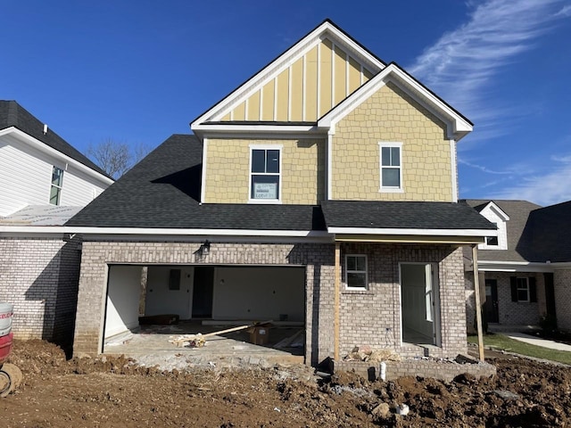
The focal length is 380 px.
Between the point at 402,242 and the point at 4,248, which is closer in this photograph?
the point at 402,242

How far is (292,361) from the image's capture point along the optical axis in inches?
383

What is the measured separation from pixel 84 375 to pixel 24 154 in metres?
9.85

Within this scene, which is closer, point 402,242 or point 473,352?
point 402,242

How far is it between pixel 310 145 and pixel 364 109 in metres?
1.92

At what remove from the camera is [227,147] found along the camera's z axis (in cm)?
1159

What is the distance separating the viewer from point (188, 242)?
10.2 m

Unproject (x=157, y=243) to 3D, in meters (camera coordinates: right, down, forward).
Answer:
(-3.39, 0.79, 10.15)

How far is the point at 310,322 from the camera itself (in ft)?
32.1

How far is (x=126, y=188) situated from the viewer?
1206cm

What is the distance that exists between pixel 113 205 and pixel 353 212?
677 centimetres

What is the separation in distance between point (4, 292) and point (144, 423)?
857cm

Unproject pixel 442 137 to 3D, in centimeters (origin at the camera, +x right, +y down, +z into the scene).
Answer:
(460, -223, 1120)

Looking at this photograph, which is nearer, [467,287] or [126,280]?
[126,280]

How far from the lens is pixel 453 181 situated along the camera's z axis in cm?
1105

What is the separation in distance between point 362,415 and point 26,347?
9035mm

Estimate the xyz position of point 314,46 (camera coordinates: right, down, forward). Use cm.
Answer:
(93, -539, 1235)

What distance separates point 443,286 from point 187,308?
34.3ft

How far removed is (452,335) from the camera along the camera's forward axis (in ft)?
32.7

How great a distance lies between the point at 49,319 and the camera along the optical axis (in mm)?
11570

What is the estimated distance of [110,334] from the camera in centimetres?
1142

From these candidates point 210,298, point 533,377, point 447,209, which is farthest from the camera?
point 210,298

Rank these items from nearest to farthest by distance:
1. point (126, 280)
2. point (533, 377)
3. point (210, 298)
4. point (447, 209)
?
1. point (533, 377)
2. point (447, 209)
3. point (126, 280)
4. point (210, 298)
